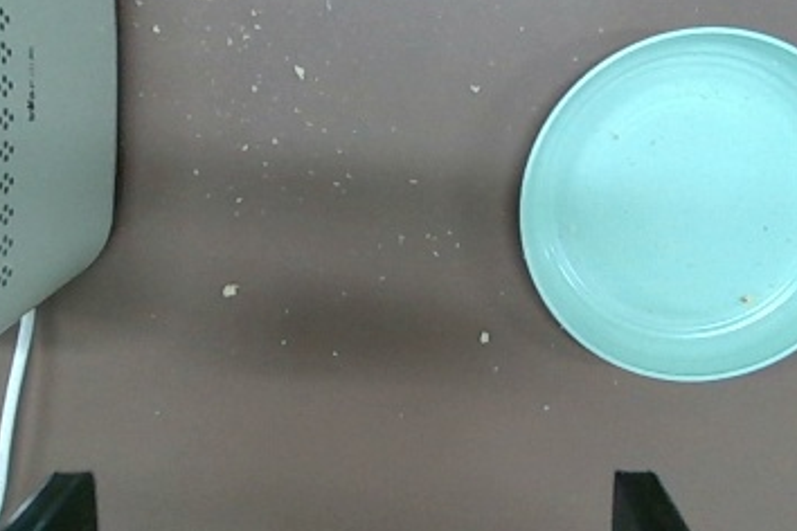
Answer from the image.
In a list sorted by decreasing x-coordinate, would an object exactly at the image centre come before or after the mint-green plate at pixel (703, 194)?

after

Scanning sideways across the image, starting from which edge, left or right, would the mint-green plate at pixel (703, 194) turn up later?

left

